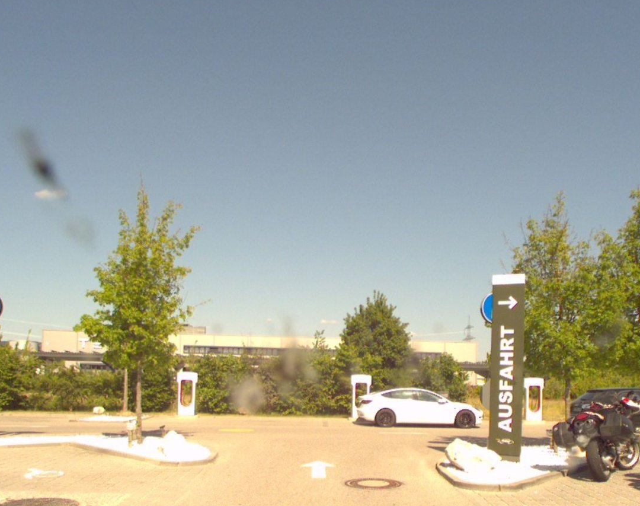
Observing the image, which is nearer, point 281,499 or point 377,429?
point 281,499

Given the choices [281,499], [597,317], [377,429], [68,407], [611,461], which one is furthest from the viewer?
[68,407]

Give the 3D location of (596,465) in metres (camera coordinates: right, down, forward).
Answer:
(3.84, 2.88, 7.56)

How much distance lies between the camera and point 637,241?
11.7m

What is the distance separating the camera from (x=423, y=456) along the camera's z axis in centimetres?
990

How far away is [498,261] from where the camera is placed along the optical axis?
11350mm

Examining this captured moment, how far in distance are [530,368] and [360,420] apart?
12.3 meters

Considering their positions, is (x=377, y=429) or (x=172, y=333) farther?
(x=377, y=429)

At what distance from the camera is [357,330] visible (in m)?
28.9

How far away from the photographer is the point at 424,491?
272 inches

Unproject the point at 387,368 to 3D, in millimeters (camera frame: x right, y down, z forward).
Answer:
(3249, 5477, 27174)

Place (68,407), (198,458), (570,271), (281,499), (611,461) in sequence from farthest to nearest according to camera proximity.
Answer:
(68,407)
(570,271)
(198,458)
(611,461)
(281,499)

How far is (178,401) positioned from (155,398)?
2231mm

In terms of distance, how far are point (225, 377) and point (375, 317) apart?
25.5 feet

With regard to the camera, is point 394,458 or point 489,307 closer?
point 394,458

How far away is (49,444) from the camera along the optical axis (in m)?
11.3

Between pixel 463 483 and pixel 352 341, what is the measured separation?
69.1 ft

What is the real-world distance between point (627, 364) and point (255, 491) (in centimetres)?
786

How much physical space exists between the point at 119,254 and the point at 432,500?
7784 mm

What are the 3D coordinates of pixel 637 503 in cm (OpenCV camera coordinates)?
(373, 287, 630)

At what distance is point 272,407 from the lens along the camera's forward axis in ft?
87.2

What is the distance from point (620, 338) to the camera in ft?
34.5

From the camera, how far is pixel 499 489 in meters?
6.92
